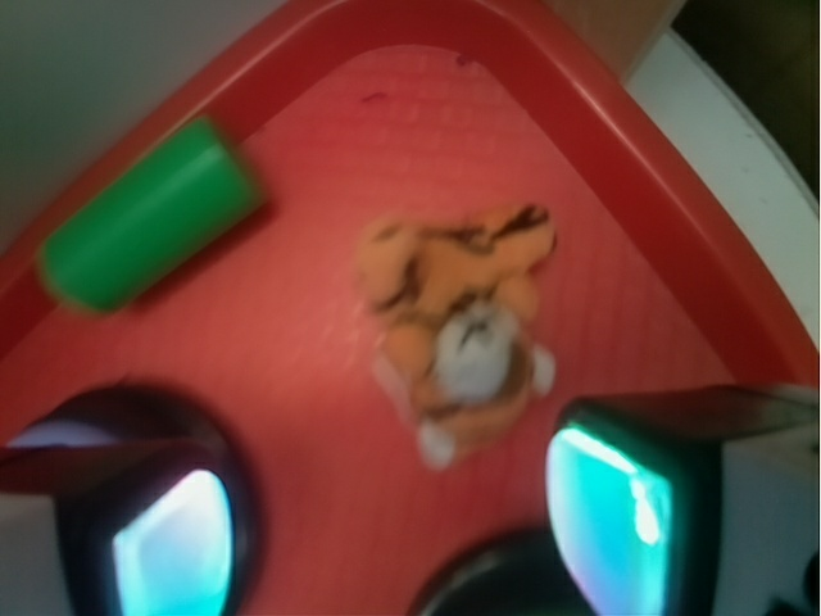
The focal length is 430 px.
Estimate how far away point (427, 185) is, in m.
0.124
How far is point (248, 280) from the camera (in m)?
0.129
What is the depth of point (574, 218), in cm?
11.9
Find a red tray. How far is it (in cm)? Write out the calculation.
Pixel: (366, 108)
Opposite edges: (177, 94), (523, 524)
Size in pixels = sqrt((523 - 177)^2 + (524 - 94)^2) = 552 px
Real size ≈ 16.0 cm
Depth = focal length * real size / size in pixels = 430 * 16.0 / 552 = 12.5 cm
